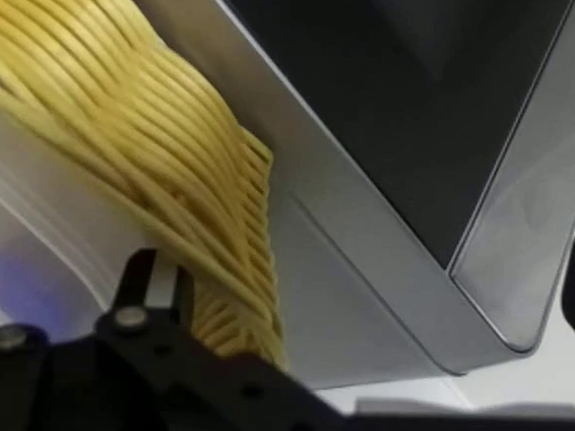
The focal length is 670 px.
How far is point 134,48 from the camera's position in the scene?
160mm

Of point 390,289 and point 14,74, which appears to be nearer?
point 14,74

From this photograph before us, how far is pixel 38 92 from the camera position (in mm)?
134

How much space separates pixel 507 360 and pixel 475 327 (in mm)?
16

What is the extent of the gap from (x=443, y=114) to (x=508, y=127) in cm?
3.6

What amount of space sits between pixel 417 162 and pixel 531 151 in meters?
0.07

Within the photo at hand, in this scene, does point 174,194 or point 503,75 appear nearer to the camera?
point 174,194

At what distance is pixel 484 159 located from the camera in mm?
223

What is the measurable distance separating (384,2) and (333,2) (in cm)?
2.5

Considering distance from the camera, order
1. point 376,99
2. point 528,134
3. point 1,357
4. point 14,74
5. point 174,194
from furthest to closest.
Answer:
point 528,134 > point 376,99 > point 174,194 > point 14,74 > point 1,357

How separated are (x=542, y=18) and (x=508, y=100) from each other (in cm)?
6.3

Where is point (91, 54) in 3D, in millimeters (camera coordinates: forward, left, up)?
(147, 44, 36)

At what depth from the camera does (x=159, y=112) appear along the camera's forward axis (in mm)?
157

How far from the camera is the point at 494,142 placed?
23.1 centimetres

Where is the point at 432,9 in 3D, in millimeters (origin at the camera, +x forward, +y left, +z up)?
(232, -49, 70)

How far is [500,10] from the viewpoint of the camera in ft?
0.87

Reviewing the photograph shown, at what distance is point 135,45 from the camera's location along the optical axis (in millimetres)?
160

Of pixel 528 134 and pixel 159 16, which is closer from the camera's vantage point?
pixel 159 16

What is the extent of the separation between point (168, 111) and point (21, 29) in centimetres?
3.8

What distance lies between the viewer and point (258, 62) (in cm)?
17.1

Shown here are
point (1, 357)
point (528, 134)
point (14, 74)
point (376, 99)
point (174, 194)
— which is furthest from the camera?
point (528, 134)

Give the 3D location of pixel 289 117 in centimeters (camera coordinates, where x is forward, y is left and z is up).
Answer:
(17.7, 0.0, 2.6)

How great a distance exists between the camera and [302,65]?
178 mm
